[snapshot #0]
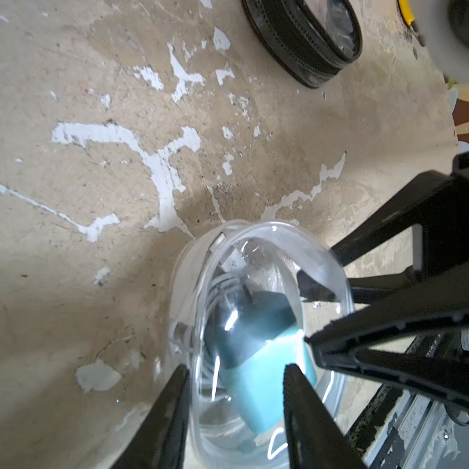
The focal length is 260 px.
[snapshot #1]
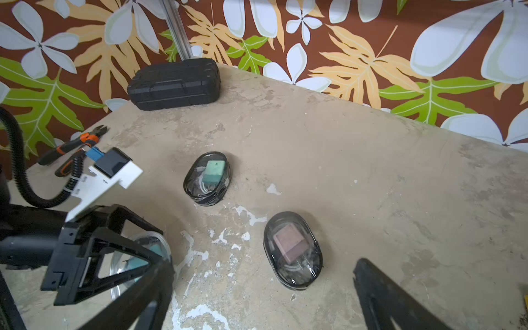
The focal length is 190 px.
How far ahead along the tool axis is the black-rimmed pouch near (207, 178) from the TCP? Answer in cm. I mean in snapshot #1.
25.5 cm
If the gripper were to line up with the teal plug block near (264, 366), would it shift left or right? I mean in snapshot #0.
Right
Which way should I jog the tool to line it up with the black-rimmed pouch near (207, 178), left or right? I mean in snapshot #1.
Left
